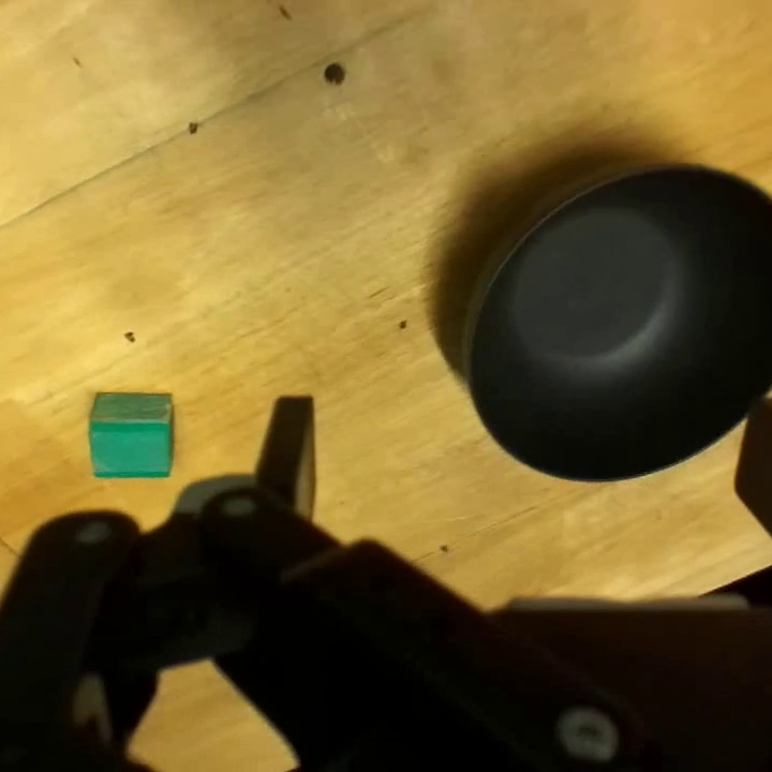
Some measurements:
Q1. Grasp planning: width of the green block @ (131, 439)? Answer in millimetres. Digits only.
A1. 43

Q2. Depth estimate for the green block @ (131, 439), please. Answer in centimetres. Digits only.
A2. 41.6

